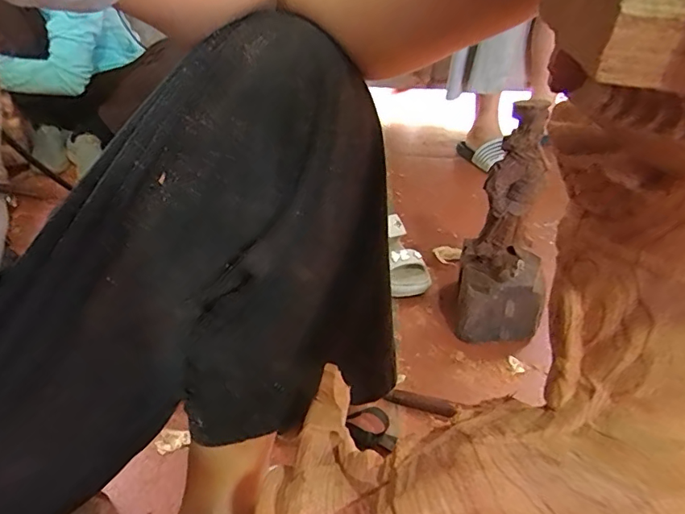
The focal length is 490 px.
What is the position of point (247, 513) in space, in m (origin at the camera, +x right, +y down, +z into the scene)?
(-0.080, 0.216, 0.408)

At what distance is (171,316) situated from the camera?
0.28 m

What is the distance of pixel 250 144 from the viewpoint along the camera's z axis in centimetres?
25.2

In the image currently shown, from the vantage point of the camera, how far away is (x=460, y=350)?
0.75 m

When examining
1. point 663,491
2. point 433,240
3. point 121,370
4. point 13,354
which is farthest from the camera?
point 433,240

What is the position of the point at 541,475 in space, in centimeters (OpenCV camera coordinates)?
(6.5, 7.2, 15.9)

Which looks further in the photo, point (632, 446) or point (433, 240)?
point (433, 240)

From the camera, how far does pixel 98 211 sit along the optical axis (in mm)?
245

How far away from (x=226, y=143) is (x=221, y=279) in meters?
0.08

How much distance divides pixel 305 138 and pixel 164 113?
0.08 meters

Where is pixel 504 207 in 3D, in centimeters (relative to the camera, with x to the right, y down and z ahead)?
(22.4, -6.9, 67.2)

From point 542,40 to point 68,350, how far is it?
1309 millimetres

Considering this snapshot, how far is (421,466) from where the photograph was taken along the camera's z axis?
17.9 cm

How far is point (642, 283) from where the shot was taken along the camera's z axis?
13.8 cm

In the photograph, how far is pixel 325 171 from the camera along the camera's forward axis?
0.881ft

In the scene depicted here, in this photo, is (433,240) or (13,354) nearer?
(13,354)

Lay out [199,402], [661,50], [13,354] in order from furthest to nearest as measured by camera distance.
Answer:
[199,402] > [13,354] > [661,50]

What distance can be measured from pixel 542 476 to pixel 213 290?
193mm

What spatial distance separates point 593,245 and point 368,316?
19.6 centimetres

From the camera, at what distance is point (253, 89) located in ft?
0.81

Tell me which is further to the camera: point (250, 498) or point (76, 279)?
point (250, 498)

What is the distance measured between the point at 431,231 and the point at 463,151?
0.43 m

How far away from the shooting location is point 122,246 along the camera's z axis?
249mm
